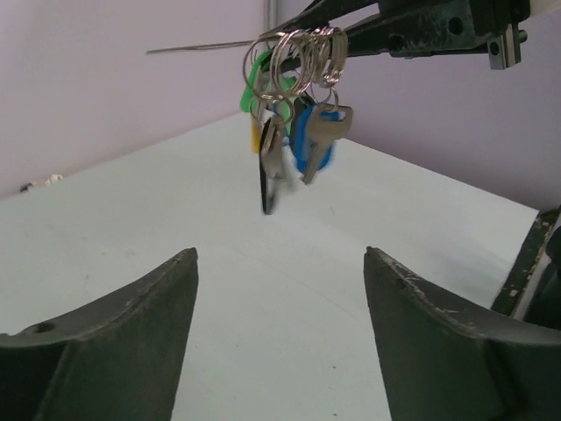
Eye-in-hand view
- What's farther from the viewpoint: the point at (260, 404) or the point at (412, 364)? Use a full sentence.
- Depth comparison of the point at (260, 404) and the point at (412, 364): the farther is the point at (260, 404).
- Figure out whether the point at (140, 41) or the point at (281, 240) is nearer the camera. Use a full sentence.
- Comparing how far the point at (281, 240) and the point at (140, 41) are from the camera, the nearer is the point at (281, 240).
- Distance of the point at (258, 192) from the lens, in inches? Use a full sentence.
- The point at (258, 192) appears at a camera distance of 27.0 inches.
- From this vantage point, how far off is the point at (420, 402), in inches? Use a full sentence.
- Looking through the camera, the point at (420, 402) is about 3.4 inches away.
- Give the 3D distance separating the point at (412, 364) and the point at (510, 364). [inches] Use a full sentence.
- distance from the point at (412, 364) to the point at (510, 364) is roughly 1.7 inches
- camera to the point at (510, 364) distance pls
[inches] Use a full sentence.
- Judging by eye, the point at (510, 364) is 2.1 inches from the camera.
